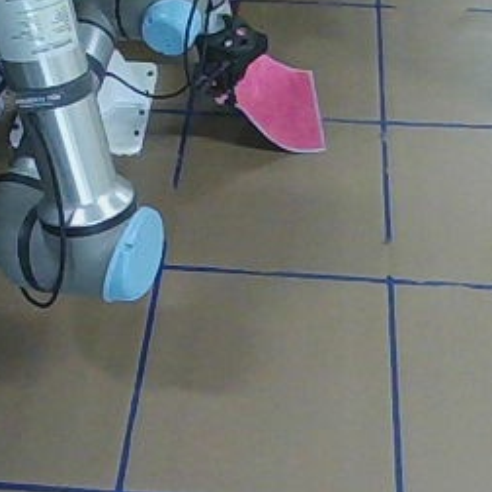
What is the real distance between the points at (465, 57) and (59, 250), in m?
1.11
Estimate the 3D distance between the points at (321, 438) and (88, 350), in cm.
39.3
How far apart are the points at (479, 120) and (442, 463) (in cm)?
75.6
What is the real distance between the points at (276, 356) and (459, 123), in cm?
66.5
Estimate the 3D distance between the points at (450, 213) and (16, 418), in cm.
82.6
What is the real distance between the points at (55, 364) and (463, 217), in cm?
76.2
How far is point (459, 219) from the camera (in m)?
1.31
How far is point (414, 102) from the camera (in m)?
1.50
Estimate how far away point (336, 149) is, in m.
1.42
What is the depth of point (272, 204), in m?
1.34
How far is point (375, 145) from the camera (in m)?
1.42
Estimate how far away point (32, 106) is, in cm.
74.2
